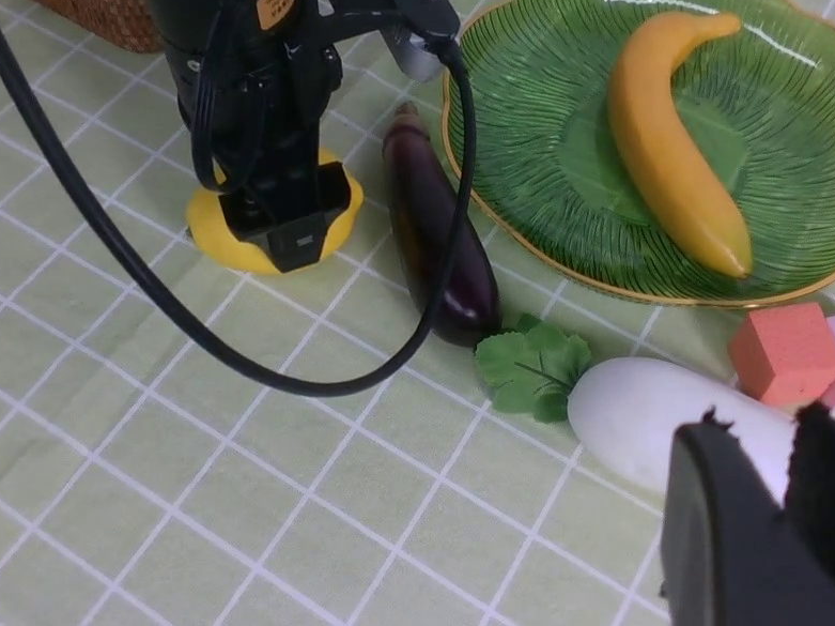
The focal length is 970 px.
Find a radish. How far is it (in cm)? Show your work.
Position in the image: (629, 398)
Opposite edges: (614, 471), (651, 358)
Span in the image = sqrt((651 - 614)^2 + (471 - 358)^2) = 119 px
Actual span ≈ 5.3 cm
Distance from the camera = focal length * actual span / span in the image = 970 * 5.3 / 119 = 43.2 cm
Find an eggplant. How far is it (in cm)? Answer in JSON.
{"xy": [467, 323], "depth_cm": 46.6}
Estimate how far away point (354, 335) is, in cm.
49.6
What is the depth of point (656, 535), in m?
0.438
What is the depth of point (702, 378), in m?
0.435
